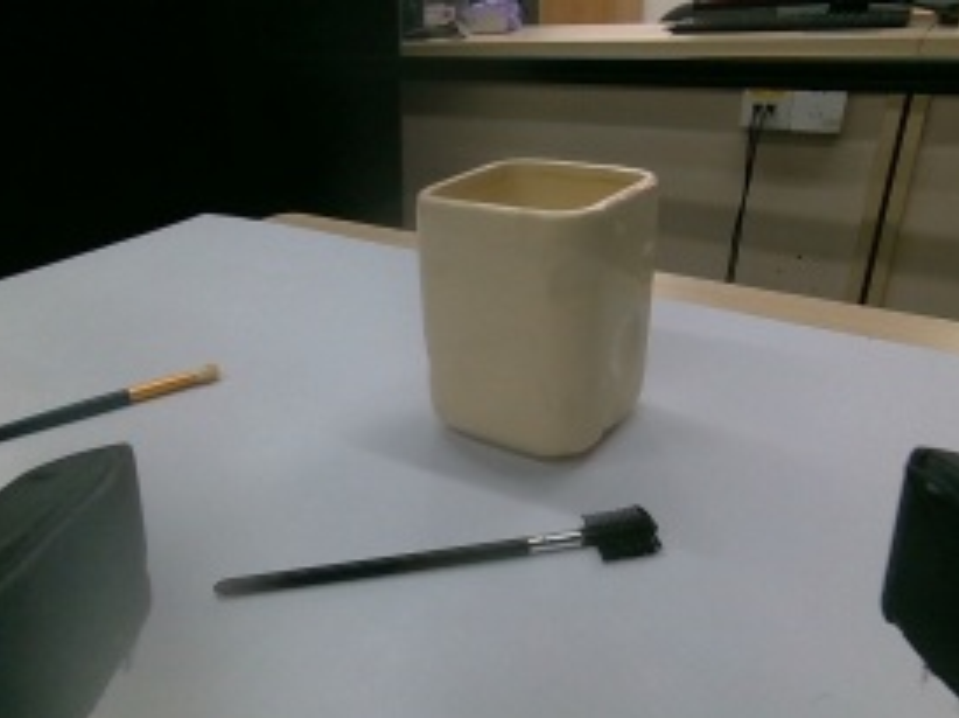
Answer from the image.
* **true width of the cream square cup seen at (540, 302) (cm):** 9.8
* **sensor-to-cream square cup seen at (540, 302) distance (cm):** 28.9
